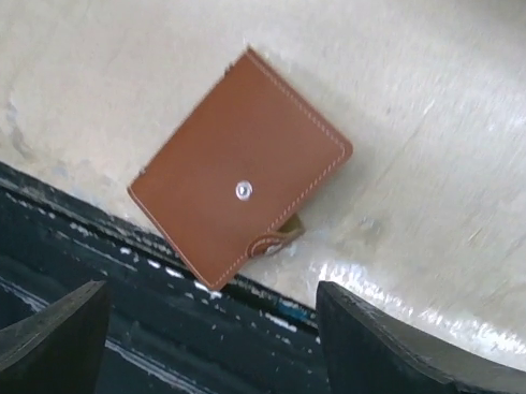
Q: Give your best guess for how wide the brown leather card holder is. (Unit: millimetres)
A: 101
